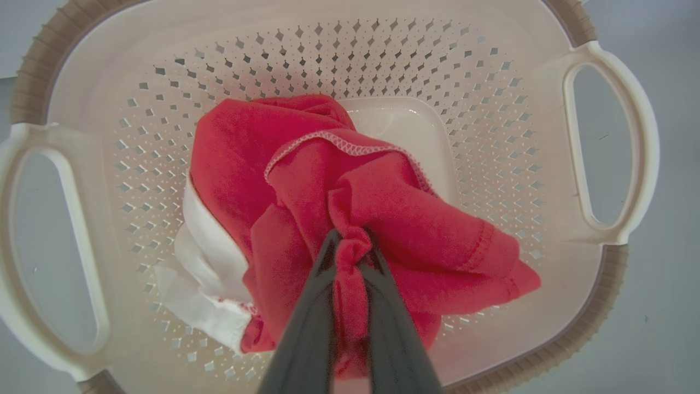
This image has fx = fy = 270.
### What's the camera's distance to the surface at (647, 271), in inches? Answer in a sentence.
The surface at (647, 271) lies at roughly 12.1 inches from the camera.

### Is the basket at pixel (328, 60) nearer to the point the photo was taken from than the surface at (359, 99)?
yes

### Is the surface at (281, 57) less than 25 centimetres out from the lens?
yes

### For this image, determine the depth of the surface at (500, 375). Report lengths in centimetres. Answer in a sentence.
In this image, the depth of the surface at (500, 375) is roughly 13.0 centimetres.

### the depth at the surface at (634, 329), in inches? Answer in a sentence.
The distance between the lens and the surface at (634, 329) is 12.0 inches.

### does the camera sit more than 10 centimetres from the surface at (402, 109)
yes

